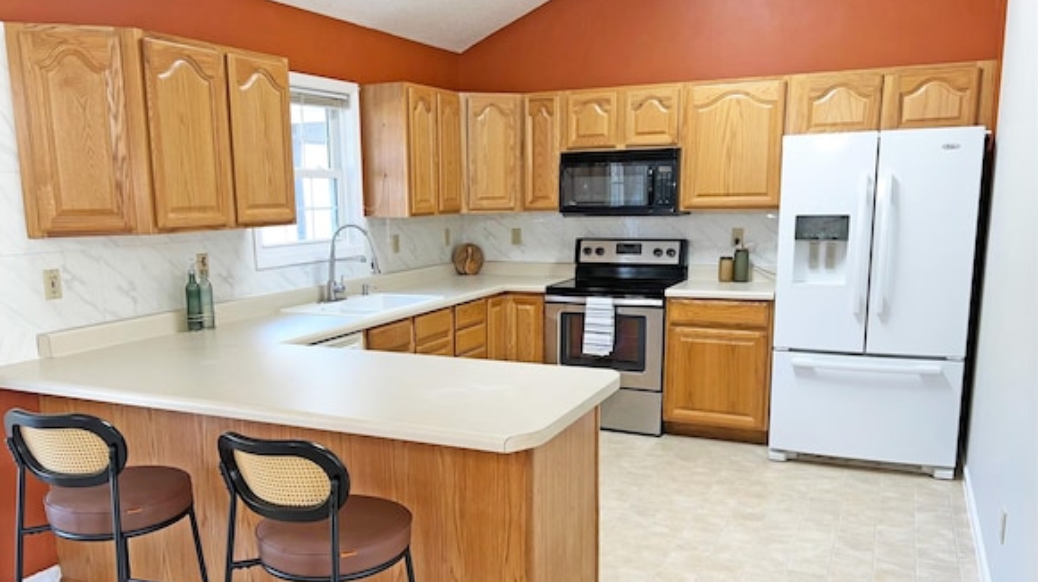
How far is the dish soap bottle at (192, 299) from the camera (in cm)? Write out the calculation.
Edges: (191, 267), (193, 330)
Physical size ~ 27.5 cm
Size in pixels = sqrt((193 - 191)**2 + (330 - 267)**2) = 63 px
Focal length ~ 810 px
Distance = focal length * physical size / size in pixels = 810 * 27.5 / 63 = 353.6 cm
